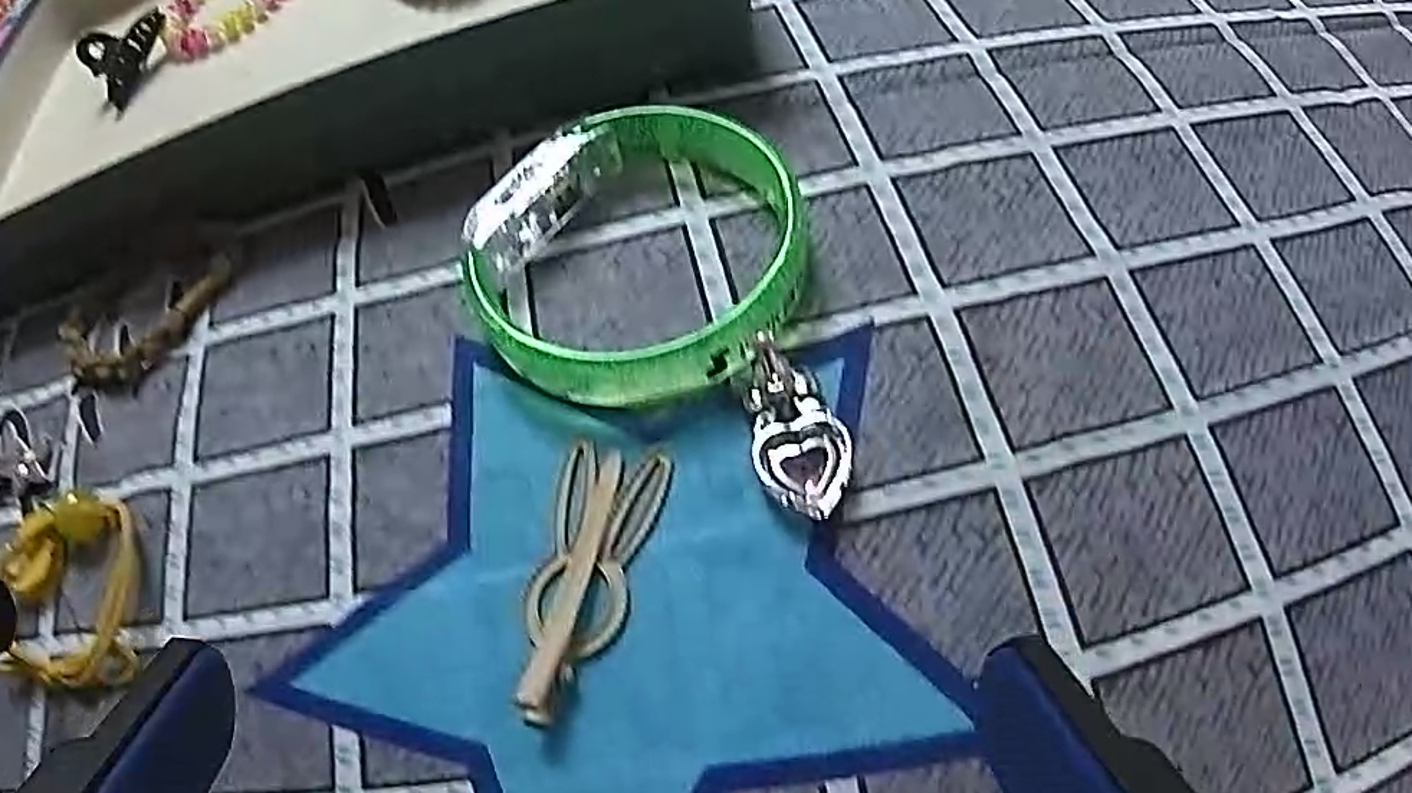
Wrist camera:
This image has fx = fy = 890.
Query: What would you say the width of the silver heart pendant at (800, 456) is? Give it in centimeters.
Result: 1.8cm
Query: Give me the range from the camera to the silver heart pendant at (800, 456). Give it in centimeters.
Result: 15.7cm
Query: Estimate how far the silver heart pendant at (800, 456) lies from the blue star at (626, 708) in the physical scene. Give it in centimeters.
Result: 5.5cm
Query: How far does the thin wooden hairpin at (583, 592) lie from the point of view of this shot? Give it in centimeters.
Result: 15.4cm
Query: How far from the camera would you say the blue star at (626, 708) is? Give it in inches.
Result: 5.7in
